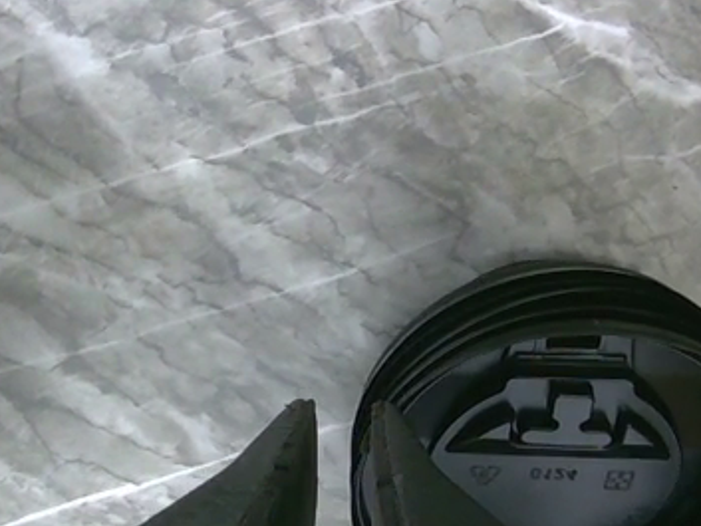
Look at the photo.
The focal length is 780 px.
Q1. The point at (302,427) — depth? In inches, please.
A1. 5.0 in

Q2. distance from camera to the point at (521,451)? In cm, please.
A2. 17.1 cm

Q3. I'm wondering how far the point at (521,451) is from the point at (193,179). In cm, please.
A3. 9.3 cm

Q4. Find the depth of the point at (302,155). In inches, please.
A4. 6.6 in

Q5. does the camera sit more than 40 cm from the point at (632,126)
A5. no

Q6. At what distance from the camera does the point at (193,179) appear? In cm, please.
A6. 16.7 cm

